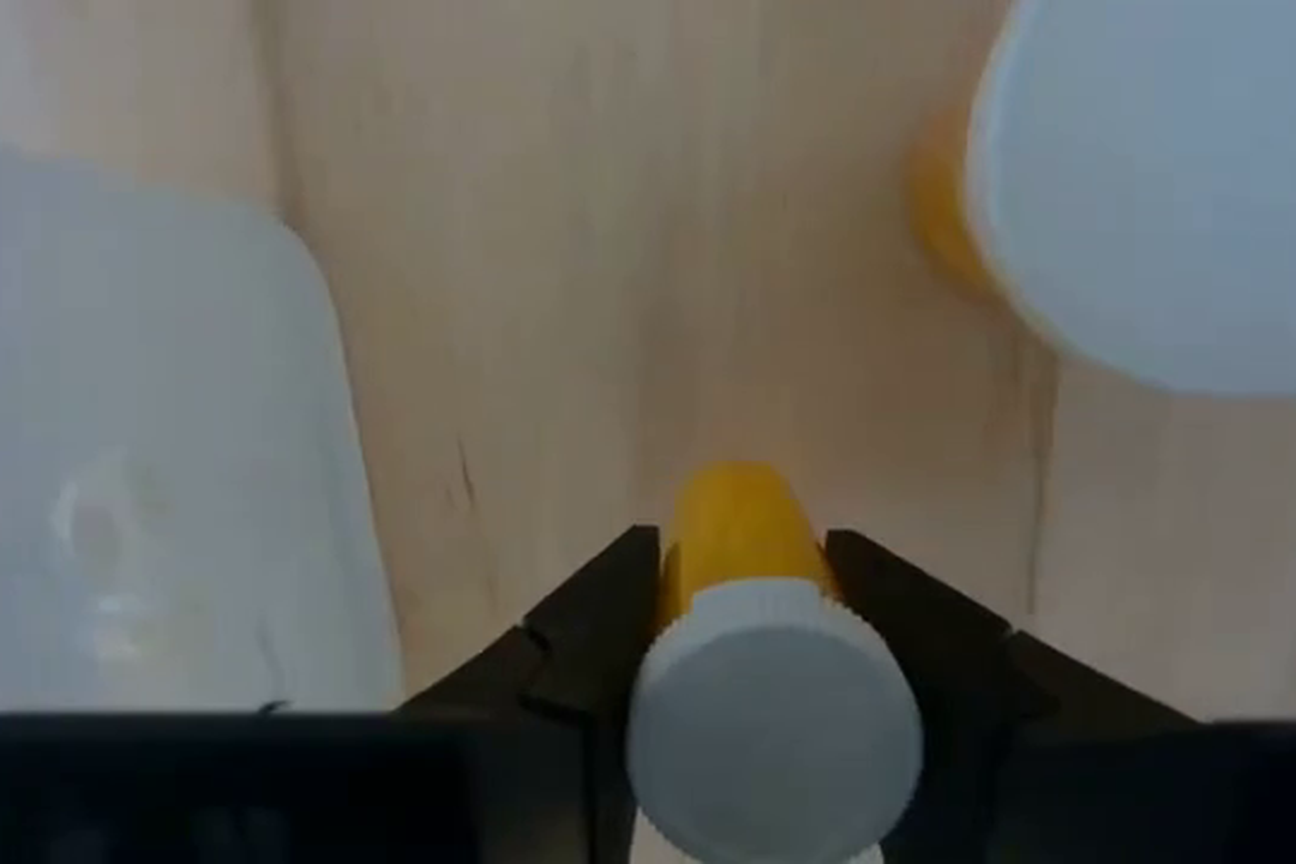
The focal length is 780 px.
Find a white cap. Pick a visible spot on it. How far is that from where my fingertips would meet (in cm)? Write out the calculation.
Where the fingertips would meet: at (752, 576), depth ≈ 11.0 cm
White cap: at (774, 733), depth ≈ 6.8 cm
Ahead = object depth - fingertip depth = 6.8 - 11.0 = -4.2 cm
Right of the fingertips ≈ -0.2 cm
Down from the fingertips ≈ 0.7 cm
Distance = √(ahead² + right² + down²) = √((-4.2)² + (-0.2)² + 0.7²) = 4.3 cm
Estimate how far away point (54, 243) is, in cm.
14.4
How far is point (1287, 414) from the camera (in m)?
0.136
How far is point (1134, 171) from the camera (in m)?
0.067
